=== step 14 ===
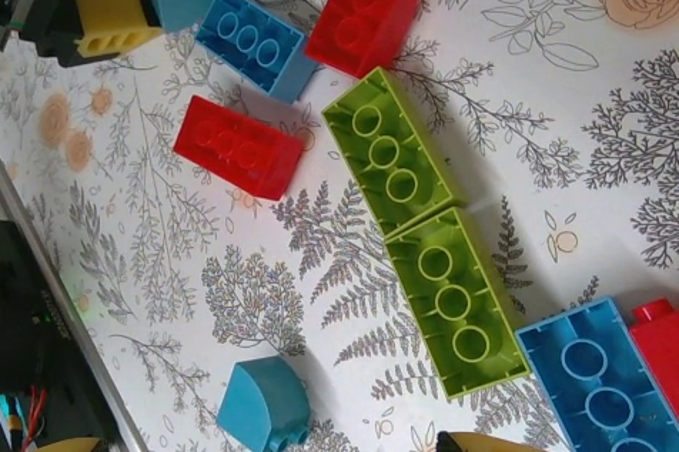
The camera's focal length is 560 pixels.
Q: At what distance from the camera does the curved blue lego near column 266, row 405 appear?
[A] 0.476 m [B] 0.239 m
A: B
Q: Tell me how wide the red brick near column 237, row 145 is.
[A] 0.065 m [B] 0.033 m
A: B
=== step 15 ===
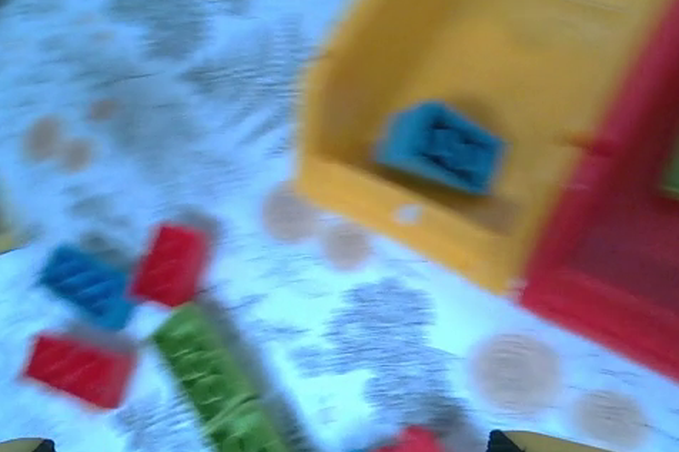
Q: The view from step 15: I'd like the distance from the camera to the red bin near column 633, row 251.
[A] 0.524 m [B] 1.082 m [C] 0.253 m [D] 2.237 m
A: C
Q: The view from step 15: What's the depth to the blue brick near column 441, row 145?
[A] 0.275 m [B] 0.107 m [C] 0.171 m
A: A
